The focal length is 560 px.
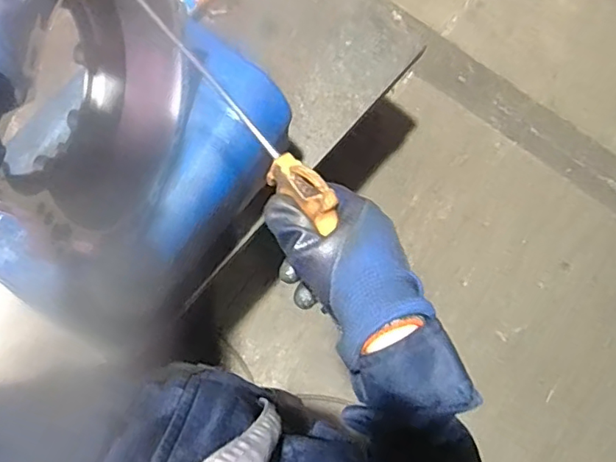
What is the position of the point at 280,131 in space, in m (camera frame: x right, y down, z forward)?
(-0.041, -0.144, 0.817)

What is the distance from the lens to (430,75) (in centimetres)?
154.8

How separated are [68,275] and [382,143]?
1034 millimetres

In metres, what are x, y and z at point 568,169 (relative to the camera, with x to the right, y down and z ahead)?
(0.689, -0.161, 1.490)

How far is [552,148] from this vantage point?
150.6 cm

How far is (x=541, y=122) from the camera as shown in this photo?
1.52 m

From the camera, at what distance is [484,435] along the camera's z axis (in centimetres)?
130.1

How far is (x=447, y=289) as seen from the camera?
4.557ft

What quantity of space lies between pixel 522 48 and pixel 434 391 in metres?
1.50

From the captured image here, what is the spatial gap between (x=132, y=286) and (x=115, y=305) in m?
0.03

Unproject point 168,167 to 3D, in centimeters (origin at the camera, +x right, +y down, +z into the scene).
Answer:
(-18.6, -8.4, 74.5)

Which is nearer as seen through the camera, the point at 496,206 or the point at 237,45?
the point at 237,45

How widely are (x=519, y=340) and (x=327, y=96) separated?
0.77m

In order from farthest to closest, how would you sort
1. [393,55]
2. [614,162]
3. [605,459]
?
[614,162]
[605,459]
[393,55]

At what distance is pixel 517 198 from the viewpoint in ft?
4.84

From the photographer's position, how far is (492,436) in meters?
1.30

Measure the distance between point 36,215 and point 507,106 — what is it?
4.388ft

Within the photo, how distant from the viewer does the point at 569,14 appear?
5.430 feet

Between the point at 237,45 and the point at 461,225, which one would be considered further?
the point at 461,225

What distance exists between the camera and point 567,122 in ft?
4.94

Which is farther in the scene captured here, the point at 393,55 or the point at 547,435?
the point at 547,435

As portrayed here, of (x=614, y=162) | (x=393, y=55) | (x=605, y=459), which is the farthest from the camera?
(x=614, y=162)

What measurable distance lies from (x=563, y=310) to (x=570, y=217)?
25.0 cm
